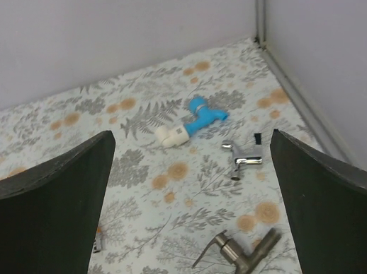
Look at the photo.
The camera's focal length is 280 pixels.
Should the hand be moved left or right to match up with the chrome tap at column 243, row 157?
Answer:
Right for the chrome tap at column 243, row 157.
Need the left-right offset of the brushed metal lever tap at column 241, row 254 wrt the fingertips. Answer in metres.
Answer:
That's 0.069 m right.
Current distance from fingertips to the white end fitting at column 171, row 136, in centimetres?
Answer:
That's about 41.5 cm.
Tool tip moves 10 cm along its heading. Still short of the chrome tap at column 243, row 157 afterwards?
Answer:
Yes
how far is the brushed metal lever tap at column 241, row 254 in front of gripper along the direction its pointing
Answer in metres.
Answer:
It's 0.005 m.
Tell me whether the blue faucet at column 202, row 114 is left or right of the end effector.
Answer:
That's right.
